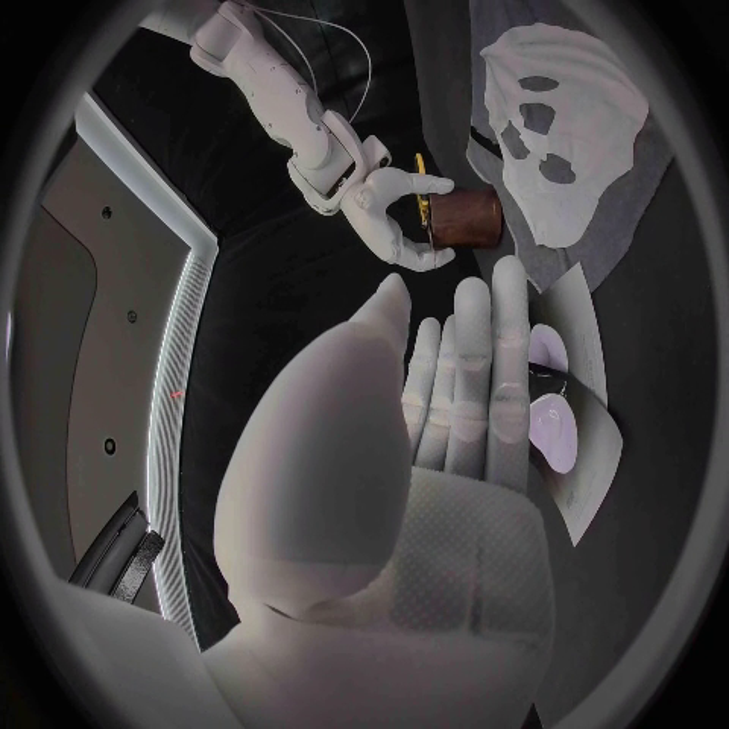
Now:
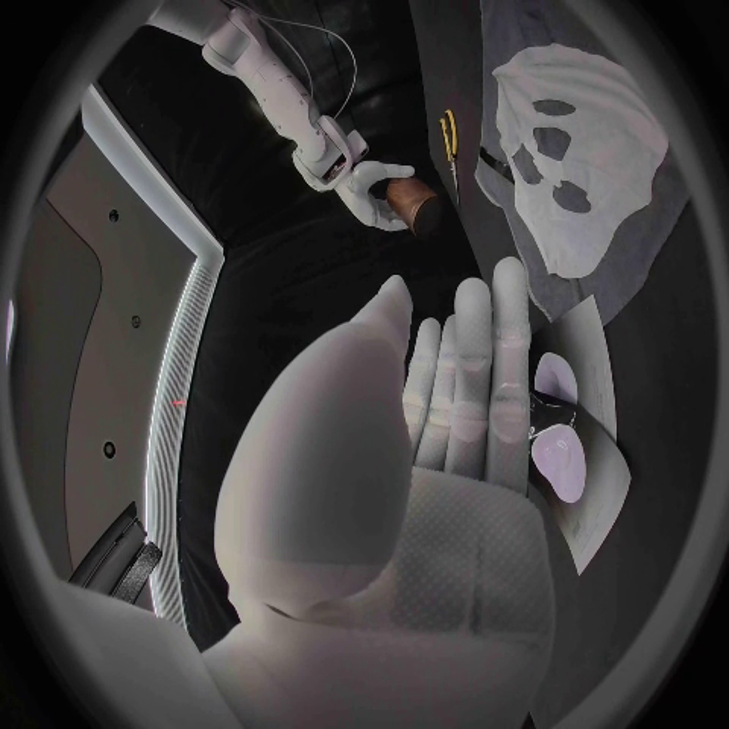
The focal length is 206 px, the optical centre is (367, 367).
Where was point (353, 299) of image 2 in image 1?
[348, 282]
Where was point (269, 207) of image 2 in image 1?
[262, 194]
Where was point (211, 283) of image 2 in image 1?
[207, 272]
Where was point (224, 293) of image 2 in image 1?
[219, 283]
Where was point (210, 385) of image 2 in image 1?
[208, 375]
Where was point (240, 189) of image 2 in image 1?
[233, 178]
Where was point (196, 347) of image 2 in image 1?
[193, 337]
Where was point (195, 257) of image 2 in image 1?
[189, 248]
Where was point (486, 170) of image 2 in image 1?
[477, 149]
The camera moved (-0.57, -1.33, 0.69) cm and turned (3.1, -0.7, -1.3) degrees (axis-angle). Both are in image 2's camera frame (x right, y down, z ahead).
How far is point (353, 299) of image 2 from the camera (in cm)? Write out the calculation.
In image 1: (348, 282)
Lens distortion: too large to triangulate
Estimated depth ≈ 86.9 cm
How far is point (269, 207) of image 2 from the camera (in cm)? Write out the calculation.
In image 1: (262, 194)
Lens distortion: too large to triangulate
Estimated depth ≈ 115.4 cm
